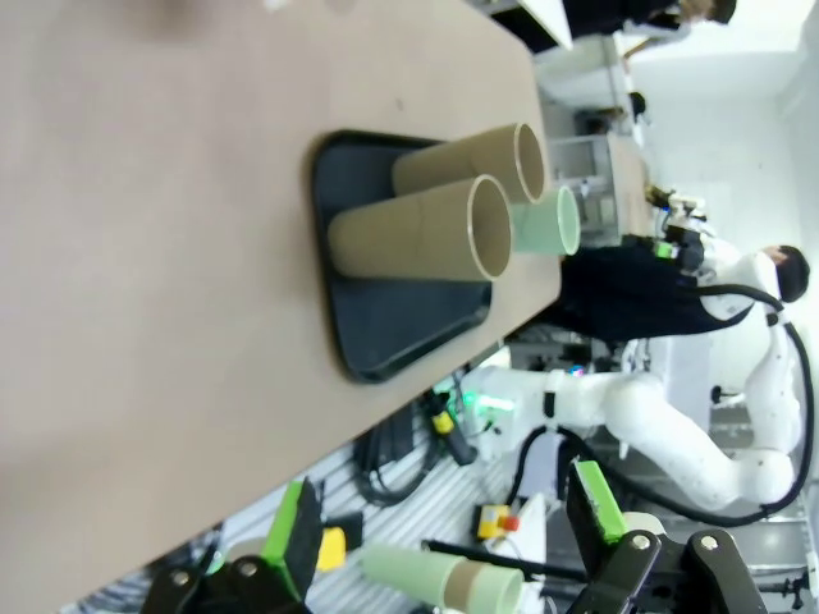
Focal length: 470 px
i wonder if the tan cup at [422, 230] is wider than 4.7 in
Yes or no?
No
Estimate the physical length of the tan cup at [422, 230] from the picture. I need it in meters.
Looks like 0.171 m.
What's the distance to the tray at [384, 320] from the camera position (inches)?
20.1 in.
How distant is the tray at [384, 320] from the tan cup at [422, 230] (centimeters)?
I'd say 16.5 cm.
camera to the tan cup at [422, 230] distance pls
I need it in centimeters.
The depth is 36.8 cm.
